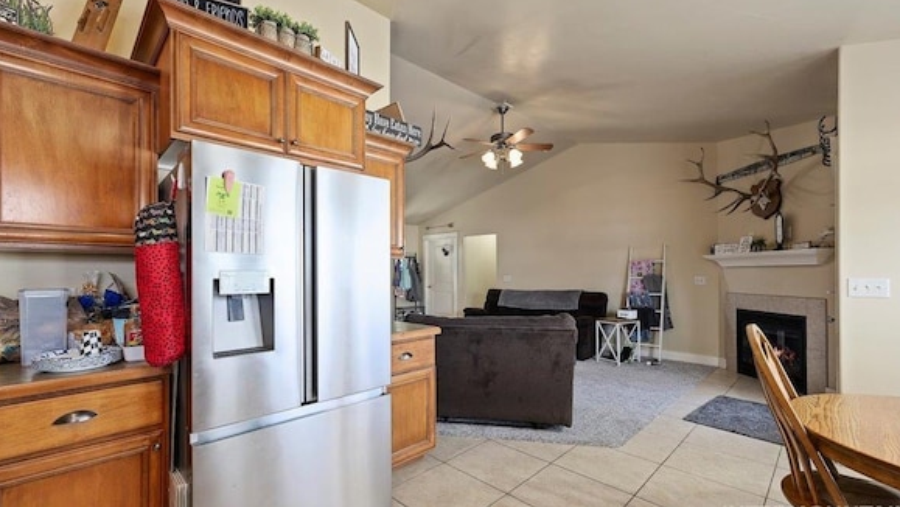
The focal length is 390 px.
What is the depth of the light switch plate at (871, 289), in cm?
268.8
